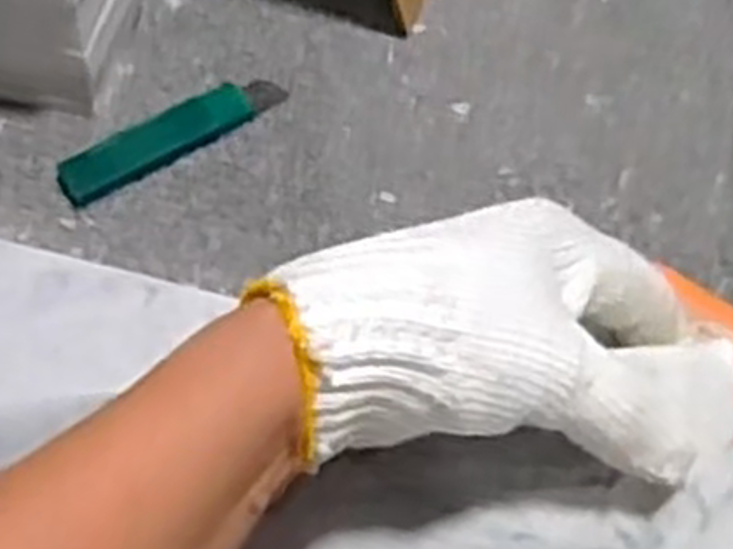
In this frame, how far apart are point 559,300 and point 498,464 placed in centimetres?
6.0

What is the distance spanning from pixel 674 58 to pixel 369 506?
1.225 ft

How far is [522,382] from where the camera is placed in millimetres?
346

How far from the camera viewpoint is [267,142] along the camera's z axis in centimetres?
65.0

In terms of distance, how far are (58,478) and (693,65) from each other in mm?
479

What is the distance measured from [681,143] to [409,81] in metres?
0.142

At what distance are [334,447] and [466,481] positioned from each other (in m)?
0.068

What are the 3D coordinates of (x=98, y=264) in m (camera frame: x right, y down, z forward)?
(-0.127, -0.005, 0.609)

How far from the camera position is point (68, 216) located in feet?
2.052

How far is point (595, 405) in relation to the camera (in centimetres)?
35.5

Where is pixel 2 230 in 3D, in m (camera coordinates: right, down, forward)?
(-0.176, -0.021, 0.621)

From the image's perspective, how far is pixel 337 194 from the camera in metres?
0.637

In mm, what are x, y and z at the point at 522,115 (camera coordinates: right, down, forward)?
(80, -81, 664)

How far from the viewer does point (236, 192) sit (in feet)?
2.080

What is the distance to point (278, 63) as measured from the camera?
677mm

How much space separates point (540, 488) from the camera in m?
0.394

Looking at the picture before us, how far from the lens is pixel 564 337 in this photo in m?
0.351
